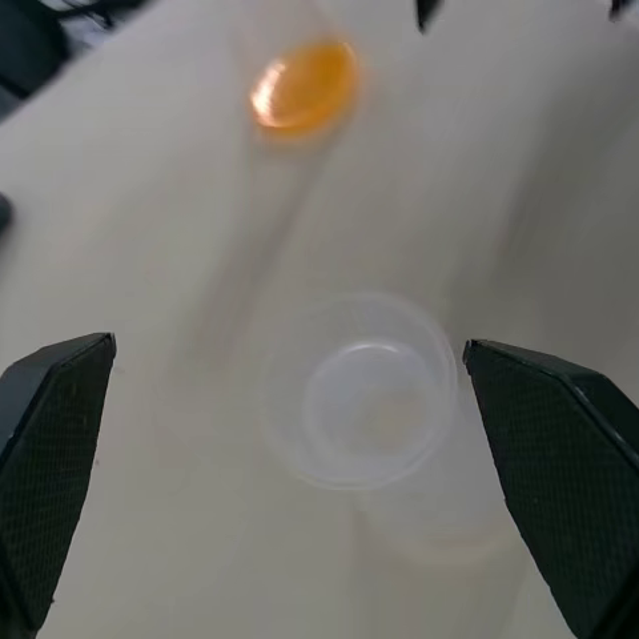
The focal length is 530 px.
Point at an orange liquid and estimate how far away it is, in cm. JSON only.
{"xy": [293, 87], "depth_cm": 45.0}
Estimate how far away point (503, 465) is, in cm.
8.9
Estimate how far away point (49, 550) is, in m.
0.07
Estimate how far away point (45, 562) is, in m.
0.07
